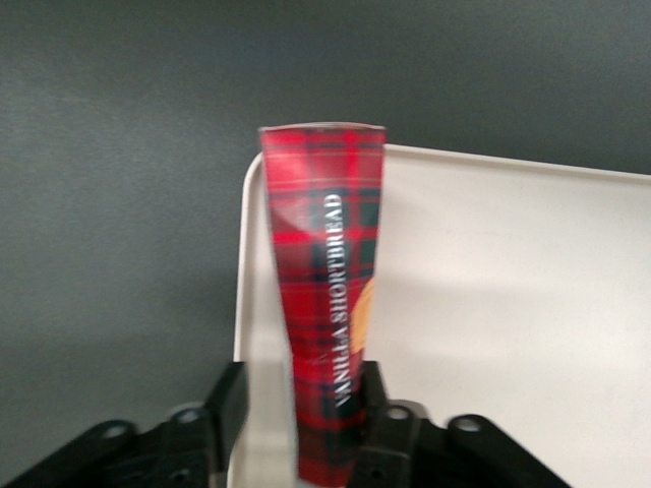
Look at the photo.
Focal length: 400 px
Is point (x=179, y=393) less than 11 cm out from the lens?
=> nope
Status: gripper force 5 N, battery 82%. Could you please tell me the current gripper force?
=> 5 N
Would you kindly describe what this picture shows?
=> A black two-fingered gripper is around a red tartan package labelled "Vanilla Shortbread", over a white tray on a dark grey surface.
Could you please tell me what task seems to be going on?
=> The gripper seems to be picking up a package from a tray or placing it there.
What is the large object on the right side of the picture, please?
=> A white tray with a raised rim
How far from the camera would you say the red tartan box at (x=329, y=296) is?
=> 12.5 cm
